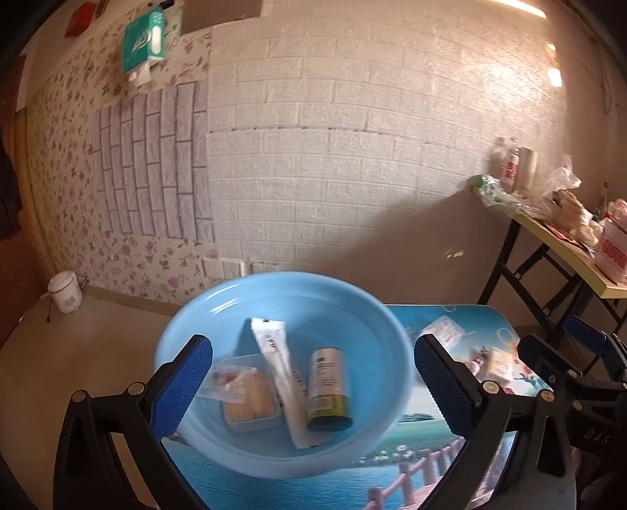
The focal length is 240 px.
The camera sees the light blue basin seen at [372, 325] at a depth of 27.4 centimeters.
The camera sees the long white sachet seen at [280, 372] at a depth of 25.9 centimeters.
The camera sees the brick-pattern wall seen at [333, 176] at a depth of 70.5 centimeters.
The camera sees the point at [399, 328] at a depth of 24.4 centimeters.
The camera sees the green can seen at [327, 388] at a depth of 22.8 centimeters.
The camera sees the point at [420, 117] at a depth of 57.5 centimeters.
